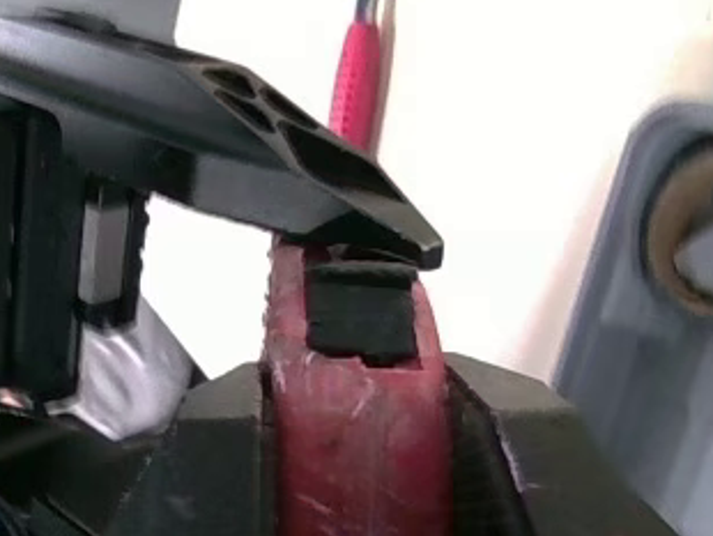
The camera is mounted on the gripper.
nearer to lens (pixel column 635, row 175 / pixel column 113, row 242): Pixel column 113, row 242
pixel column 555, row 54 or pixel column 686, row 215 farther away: Pixel column 555, row 54
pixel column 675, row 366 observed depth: 22.6cm
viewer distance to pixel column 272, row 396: 8.5cm
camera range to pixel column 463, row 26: 33.3cm
